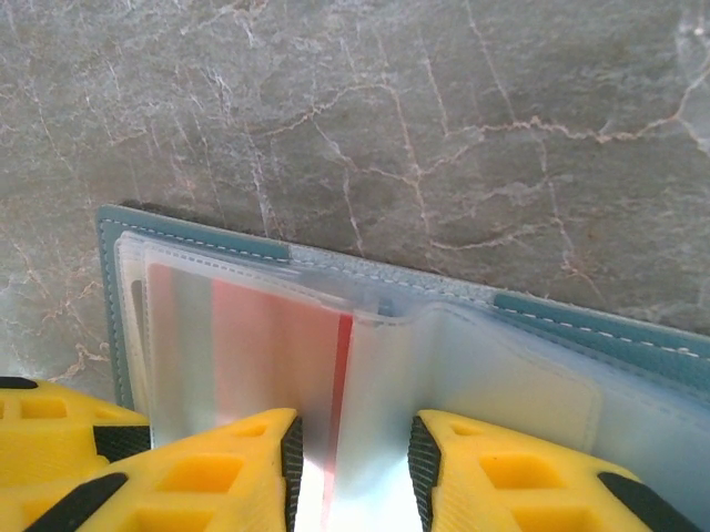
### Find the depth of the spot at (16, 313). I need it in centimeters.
About 14.7 centimeters from the camera.

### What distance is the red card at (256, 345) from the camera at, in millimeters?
Looks like 94 millimeters.

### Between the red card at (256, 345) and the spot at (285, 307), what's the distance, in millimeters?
About 13 millimeters apart.

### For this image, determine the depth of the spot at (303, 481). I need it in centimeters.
10.0 centimeters, roughly.

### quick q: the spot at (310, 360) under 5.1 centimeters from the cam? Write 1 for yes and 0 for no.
0

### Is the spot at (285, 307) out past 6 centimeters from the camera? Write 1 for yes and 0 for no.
1

